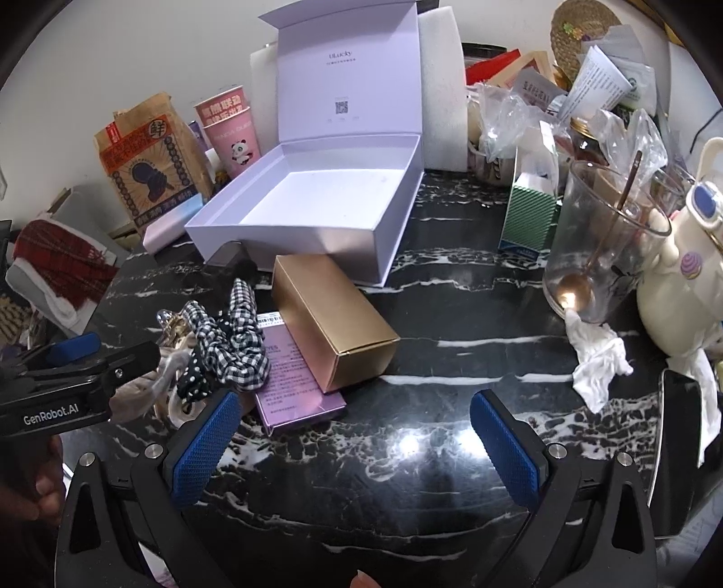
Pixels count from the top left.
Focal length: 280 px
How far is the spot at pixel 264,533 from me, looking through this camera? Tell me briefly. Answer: Depth: 12.8 centimeters.
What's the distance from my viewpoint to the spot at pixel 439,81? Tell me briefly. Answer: That's 25.7 centimeters.
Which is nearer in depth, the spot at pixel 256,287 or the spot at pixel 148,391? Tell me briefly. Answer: Pretty sure it's the spot at pixel 148,391.
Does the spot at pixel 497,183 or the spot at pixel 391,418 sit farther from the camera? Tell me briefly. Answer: The spot at pixel 497,183 is deeper.
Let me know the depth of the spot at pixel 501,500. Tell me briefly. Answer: About 12.0 centimeters.
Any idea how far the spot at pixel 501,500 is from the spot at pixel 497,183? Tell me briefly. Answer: roughly 34.6 centimeters
